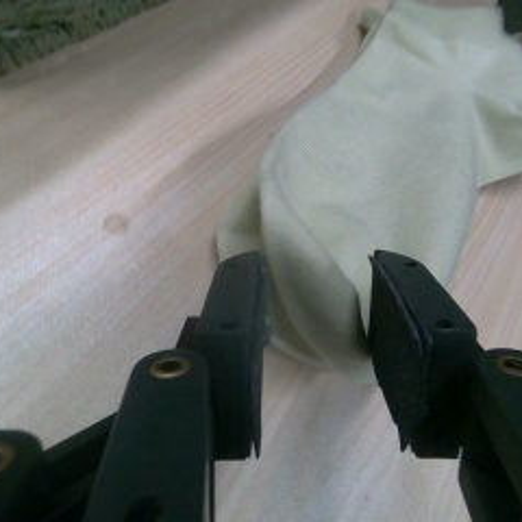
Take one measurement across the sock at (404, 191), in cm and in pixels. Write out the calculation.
Actual size ≈ 7.1 cm
Edge pixels: (303, 108), (465, 241)
Apparent size = √((465 - 303)² + (241 - 108)²) = 210 px
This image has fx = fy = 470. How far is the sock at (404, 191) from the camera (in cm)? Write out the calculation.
Distance from the camera = focal length × actual size / apparent size = 470 × 7.1 / 210 = 15.9 cm
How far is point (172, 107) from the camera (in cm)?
14.4
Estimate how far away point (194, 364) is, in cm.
6.9
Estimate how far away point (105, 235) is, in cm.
11.9
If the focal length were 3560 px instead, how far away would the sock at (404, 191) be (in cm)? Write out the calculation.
Distance from the camera = focal length × actual size / apparent size = 3560 × 7.1 / 210 = 120.4 cm
